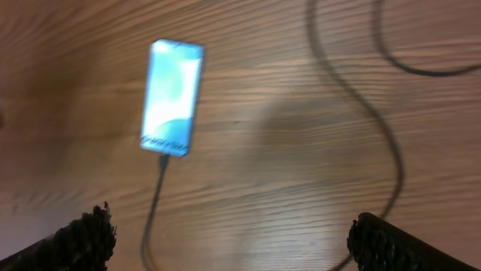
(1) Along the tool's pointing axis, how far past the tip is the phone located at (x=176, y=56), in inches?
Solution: About 10.9 inches
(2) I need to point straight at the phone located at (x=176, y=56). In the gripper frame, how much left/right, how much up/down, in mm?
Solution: 88 millimetres left / 29 millimetres up
